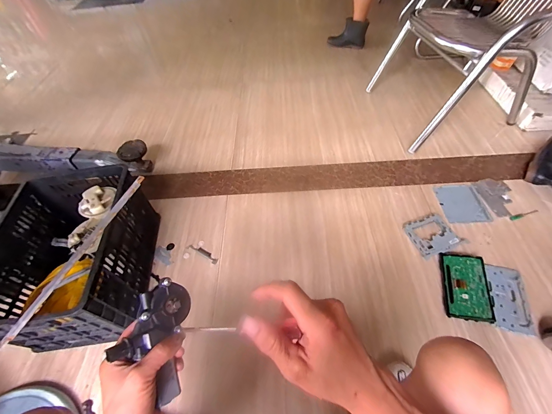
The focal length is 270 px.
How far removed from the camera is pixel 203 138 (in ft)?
4.432

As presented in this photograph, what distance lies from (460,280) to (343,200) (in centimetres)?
45.3

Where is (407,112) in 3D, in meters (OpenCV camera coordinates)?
(0.651, -0.468, 1.343)

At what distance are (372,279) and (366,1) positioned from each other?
162.4 centimetres

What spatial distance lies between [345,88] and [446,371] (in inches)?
57.72

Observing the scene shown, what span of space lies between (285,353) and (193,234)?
834mm

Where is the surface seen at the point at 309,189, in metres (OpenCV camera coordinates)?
(0.137, -0.072, 1.104)

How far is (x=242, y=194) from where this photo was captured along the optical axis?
3.633 feet

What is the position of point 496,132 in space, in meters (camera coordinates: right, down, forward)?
(1.027, -0.345, 1.260)

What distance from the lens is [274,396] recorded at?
2.299ft

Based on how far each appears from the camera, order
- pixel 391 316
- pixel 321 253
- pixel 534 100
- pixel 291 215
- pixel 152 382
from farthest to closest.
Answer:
pixel 534 100, pixel 291 215, pixel 321 253, pixel 391 316, pixel 152 382

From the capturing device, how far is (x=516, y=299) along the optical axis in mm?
782

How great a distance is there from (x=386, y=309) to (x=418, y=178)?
0.589m

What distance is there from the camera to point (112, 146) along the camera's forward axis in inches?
53.41

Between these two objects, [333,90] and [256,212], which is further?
[333,90]

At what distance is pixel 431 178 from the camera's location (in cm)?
110.6

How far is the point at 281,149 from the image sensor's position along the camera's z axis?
1.238 meters

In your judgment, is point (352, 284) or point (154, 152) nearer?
point (352, 284)

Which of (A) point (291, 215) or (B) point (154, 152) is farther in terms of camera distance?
(B) point (154, 152)

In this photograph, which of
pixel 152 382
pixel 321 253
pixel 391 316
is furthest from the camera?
pixel 321 253

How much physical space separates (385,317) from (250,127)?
40.40 inches

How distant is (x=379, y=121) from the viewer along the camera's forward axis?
132.5cm

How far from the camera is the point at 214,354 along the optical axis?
750mm
